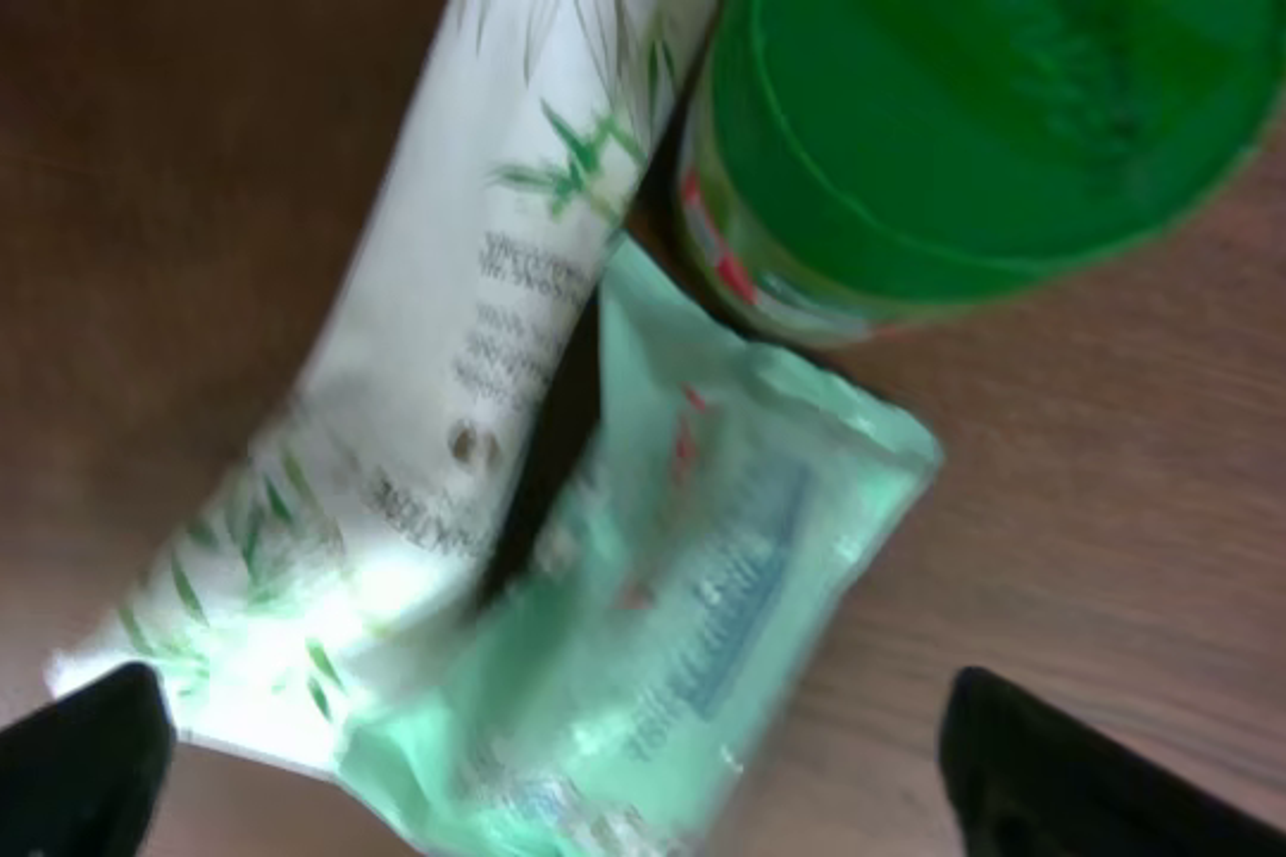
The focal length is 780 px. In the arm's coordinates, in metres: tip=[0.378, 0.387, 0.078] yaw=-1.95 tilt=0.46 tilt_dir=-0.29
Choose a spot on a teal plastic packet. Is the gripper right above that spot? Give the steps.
Teal plastic packet: at (570, 751)
Going straight down, the gripper lands at: (555, 636)
Offset right in the image ≈ 0.003 m
Offset up in the image ≈ -0.018 m
Image right, in the arm's axes = (cos(yaw), sin(yaw)) = (cos(-1.95), sin(-1.95)) = (-0.370, -0.929)
Image up, in the arm's axes = (-sin(yaw), cos(yaw)) = (0.929, -0.370)
Move = offset right × image right + offset up × image up = 0.003 × (-0.370, -0.929) + (-0.018) × (0.929, -0.370) = (-0.018, 0.004) m
Goal = tip + move = (0.378, 0.387) + (-0.018, 0.004) = (0.360, 0.391) m
Length of the move = √((-0.018)² + 0.004²) = 0.018 m
Lined up (within 0.02 m)? 0.018 < 0.02, so yes
